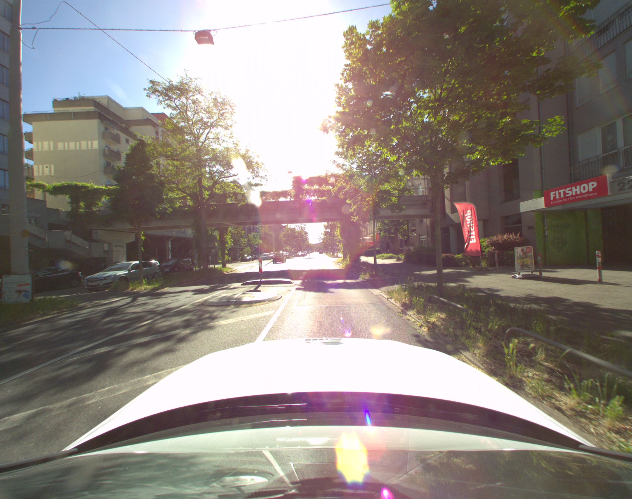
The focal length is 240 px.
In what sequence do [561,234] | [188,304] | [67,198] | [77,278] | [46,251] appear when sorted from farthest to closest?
[67,198], [46,251], [77,278], [561,234], [188,304]

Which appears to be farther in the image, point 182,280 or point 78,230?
point 78,230

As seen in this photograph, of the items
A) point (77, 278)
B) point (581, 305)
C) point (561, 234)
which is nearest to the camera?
point (581, 305)

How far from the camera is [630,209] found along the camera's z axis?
11.6 meters

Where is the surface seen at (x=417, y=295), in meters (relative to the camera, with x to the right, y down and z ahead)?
(2.55, 1.23, 6.23)

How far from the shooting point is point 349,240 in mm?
21504

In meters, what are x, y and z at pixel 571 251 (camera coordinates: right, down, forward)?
(12.54, 0.18, 11.83)

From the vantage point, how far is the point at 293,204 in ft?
72.7

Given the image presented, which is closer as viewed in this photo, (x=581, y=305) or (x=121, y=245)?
(x=581, y=305)

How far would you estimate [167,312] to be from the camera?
641 cm

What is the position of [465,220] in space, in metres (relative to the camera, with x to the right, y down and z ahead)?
(7.23, -1.34, 11.77)

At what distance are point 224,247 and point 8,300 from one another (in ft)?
63.3

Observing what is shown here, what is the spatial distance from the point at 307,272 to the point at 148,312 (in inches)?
443

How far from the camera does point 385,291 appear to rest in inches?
312

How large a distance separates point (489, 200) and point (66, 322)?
2003 centimetres

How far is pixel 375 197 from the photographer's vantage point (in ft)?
36.2

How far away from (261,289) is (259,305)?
9.53ft

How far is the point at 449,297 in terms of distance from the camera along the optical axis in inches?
227

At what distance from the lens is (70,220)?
21595 mm

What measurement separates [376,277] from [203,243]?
1380 centimetres

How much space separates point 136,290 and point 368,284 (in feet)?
36.3

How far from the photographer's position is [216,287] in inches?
439

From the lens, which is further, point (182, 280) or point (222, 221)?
point (222, 221)
